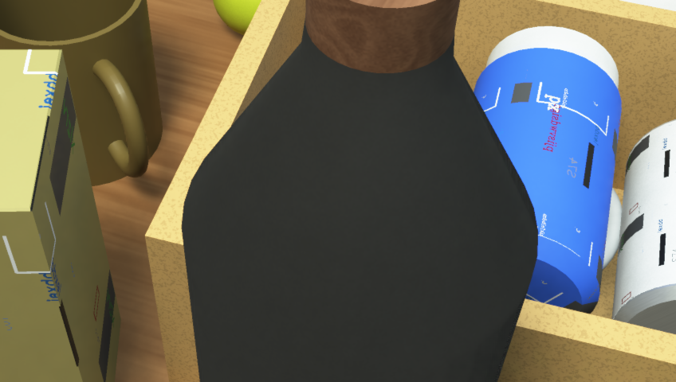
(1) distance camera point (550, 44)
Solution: 0.445m.
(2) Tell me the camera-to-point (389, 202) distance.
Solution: 0.206m.
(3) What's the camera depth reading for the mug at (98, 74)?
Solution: 0.487m.
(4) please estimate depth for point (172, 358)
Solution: 0.451m.
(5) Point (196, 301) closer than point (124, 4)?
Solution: Yes.
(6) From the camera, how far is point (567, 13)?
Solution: 0.487m.
